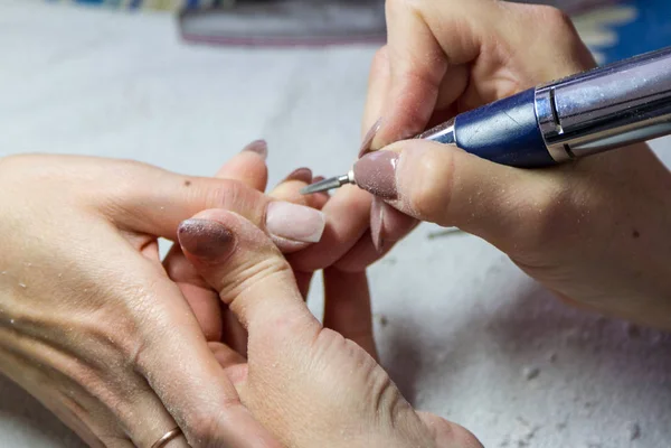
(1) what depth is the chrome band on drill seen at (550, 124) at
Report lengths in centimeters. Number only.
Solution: 25.6
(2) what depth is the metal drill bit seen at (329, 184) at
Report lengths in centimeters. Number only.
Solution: 30.2
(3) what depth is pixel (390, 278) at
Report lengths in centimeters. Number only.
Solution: 34.6
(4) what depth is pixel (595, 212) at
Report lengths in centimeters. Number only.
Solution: 28.0
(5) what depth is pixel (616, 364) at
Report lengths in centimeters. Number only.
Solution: 31.4
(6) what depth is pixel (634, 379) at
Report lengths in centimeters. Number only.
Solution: 31.1
